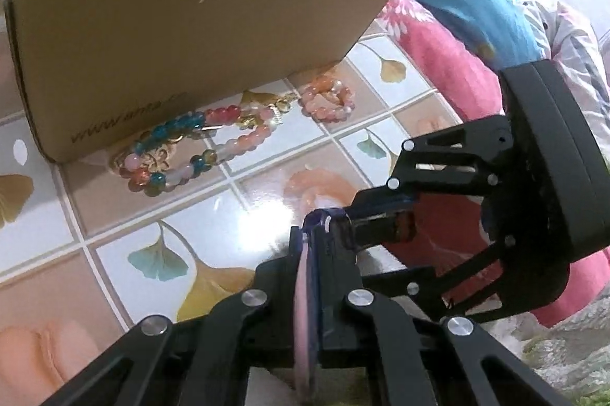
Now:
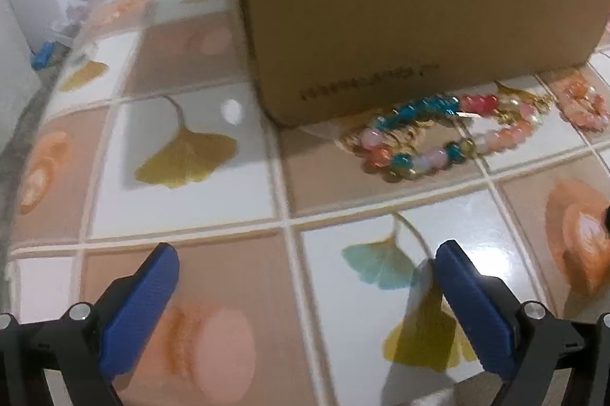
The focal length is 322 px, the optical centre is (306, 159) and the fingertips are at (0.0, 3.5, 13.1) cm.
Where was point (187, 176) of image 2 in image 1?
[3, 219]
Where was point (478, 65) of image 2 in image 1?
[233, 79]
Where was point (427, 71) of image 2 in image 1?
[176, 97]
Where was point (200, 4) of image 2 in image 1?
out of view
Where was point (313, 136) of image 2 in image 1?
[90, 165]
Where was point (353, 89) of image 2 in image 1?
[112, 126]
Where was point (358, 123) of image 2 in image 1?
[124, 146]
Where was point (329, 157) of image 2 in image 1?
[103, 183]
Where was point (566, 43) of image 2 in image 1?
[324, 47]
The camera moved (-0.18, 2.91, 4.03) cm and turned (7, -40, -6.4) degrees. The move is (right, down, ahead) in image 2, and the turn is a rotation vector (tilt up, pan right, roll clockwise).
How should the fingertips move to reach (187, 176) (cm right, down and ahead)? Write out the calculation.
In image 1: (3, 219)
Lens distortion: too large to triangulate
Estimated depth ~ 13.9 cm
Right of the camera ~ -5.4 cm
Down from the camera ~ 0.8 cm
Offset = (right, down, depth) - fingertips = (-5.4, 0.8, 13.9) - (0.0, 3.5, 13.1) = (-5.4, -2.7, 0.8) cm
Between the fingers? no
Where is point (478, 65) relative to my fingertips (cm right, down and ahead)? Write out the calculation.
In image 1: (233, 79)
Lens distortion: too large to triangulate
Estimated depth ~ 16.4 cm
Right of the camera ~ 10.1 cm
Down from the camera ~ -5.5 cm
Offset = (right, down, depth) - fingertips = (10.1, -5.5, 16.4) - (0.0, 3.5, 13.1) = (10.1, -9.0, 3.3) cm
Between the fingers? no
